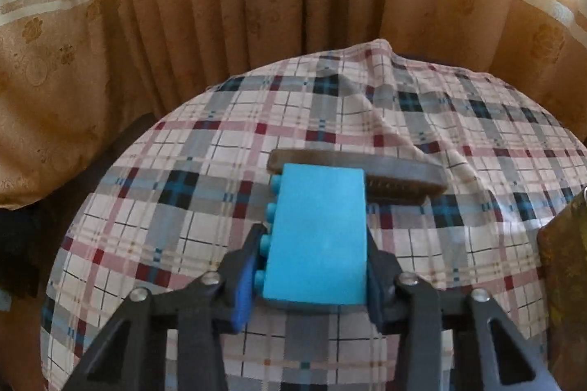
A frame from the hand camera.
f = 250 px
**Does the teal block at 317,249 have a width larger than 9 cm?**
Nope.

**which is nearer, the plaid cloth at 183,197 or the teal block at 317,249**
The teal block.

